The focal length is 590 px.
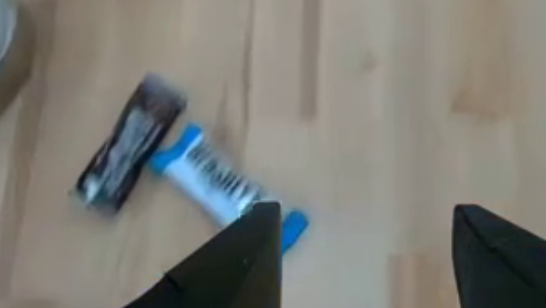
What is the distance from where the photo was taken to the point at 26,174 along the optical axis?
34.2 centimetres

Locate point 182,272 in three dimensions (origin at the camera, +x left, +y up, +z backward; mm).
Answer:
(12, -15, -78)

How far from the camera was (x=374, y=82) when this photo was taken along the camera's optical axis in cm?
37.7

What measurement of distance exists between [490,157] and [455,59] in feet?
0.230

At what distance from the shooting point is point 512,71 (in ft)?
1.274

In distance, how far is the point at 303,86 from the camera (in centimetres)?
37.1

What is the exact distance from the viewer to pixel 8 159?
1.125 ft

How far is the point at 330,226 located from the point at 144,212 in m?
0.107

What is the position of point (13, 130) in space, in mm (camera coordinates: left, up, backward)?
(148, 14, -347)

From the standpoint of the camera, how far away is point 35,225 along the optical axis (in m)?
0.335

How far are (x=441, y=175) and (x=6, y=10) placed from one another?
0.893ft

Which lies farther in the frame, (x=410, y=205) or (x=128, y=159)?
(x=410, y=205)

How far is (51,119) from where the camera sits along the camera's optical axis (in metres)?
0.351

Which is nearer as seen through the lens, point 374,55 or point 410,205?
point 410,205

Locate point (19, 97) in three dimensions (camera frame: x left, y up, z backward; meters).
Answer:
(0.147, 0.033, -0.353)

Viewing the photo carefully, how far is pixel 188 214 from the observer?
1.128 ft

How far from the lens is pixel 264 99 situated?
367 mm

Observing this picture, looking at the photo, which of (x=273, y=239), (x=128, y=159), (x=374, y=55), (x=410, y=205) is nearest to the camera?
(x=273, y=239)

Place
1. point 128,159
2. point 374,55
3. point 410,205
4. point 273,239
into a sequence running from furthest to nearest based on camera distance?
point 374,55 > point 410,205 > point 128,159 > point 273,239

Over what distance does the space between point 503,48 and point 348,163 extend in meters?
0.140

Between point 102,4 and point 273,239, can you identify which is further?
point 102,4

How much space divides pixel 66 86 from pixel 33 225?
0.082 metres

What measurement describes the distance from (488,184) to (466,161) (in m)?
0.020
